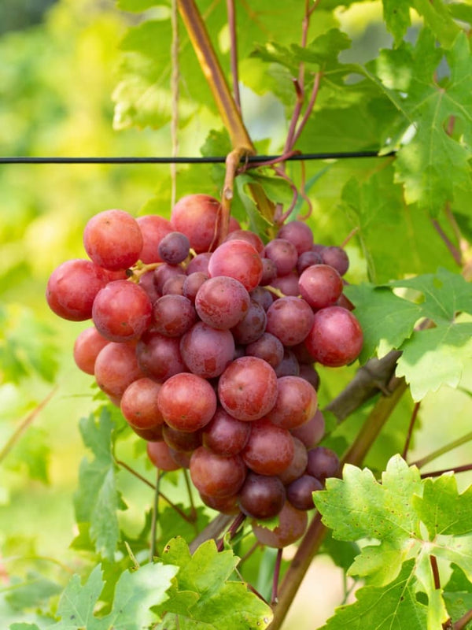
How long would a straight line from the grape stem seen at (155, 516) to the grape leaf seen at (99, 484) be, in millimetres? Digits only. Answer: 37
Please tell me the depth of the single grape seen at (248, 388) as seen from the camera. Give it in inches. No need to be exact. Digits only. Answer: 16
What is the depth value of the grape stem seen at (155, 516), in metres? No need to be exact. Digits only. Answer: 0.50
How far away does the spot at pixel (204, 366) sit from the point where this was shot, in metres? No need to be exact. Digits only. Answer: 0.42
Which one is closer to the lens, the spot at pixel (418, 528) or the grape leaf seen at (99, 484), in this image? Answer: spot at pixel (418, 528)
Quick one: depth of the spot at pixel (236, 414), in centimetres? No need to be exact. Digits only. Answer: 41
